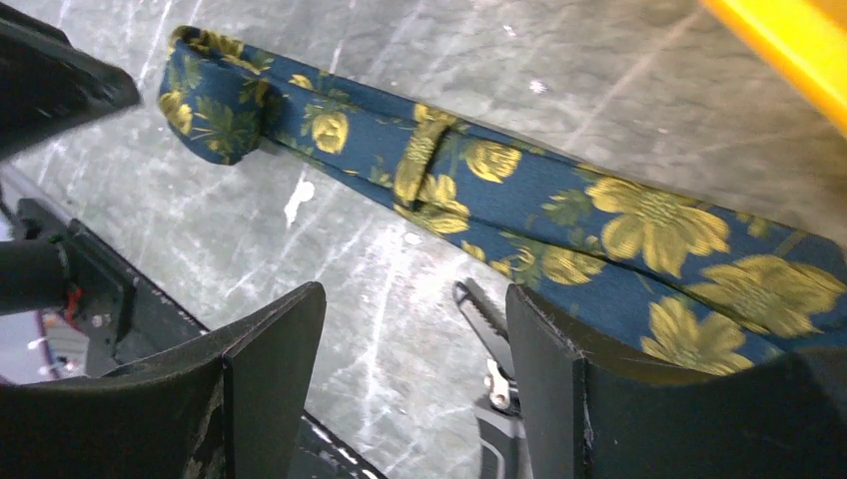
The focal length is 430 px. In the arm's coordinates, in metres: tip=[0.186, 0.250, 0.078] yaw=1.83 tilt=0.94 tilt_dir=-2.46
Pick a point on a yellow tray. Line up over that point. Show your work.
Yellow tray: at (792, 30)
Going straight down, the gripper lands at: (490, 271)
Error right in the image: about 0.102 m
Error up in the image: about 0.070 m
Image right, in the arm's axes = (cos(yaw), sin(yaw)) = (cos(1.83), sin(1.83)) = (-0.256, 0.967)
Image up, in the arm's axes = (-sin(yaw), cos(yaw)) = (-0.967, -0.256)
Move = error right * image right + error up * image up = 0.102 * (-0.256, 0.967) + 0.070 * (-0.967, -0.256) = (-0.094, 0.081) m
New position = tip + move = (0.186, 0.250) + (-0.094, 0.081) = (0.092, 0.331) m
Length of the move = sqrt((-0.094)^2 + 0.081^2) = 0.124 m
Lined up to begin with (within 0.02 m)? 0.124 >= 0.02, so no
